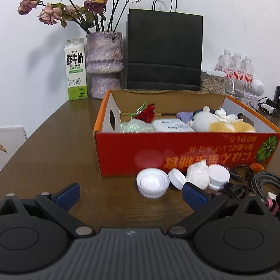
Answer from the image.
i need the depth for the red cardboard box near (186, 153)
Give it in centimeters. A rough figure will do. 21 centimeters.
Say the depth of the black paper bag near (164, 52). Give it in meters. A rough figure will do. 0.48 meters.
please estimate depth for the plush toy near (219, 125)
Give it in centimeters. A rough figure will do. 24 centimeters.
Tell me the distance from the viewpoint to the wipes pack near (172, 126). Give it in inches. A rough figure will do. 10 inches.
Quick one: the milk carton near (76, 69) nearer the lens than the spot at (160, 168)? No.
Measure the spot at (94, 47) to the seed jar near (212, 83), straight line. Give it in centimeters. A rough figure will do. 44 centimeters.
